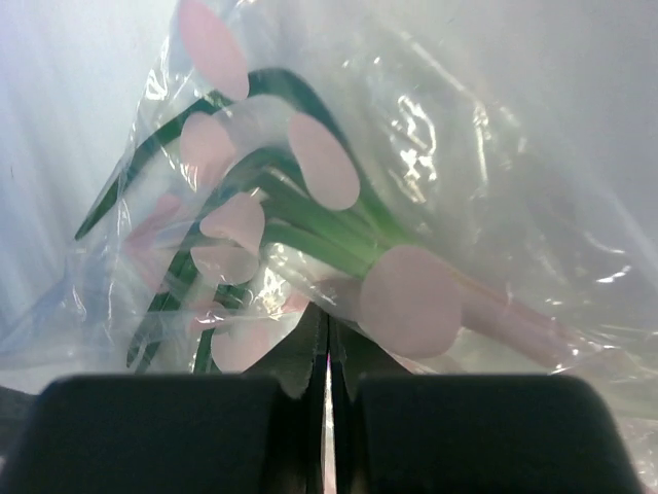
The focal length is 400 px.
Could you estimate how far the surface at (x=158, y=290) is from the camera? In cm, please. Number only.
20.8
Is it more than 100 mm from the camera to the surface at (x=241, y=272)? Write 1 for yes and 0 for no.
1
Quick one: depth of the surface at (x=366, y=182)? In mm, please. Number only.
137
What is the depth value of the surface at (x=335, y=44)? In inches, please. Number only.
4.8
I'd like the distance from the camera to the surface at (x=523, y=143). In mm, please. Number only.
107
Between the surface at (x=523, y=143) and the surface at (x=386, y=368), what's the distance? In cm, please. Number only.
7.2
